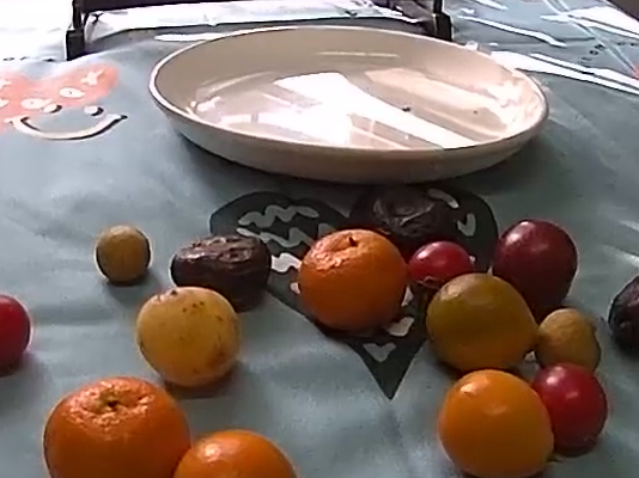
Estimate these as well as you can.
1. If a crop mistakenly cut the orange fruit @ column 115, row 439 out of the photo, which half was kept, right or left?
right
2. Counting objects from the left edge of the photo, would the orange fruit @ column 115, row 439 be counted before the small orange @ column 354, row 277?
yes
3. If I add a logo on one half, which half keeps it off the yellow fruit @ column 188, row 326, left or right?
right
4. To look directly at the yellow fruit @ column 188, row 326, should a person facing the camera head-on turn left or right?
right
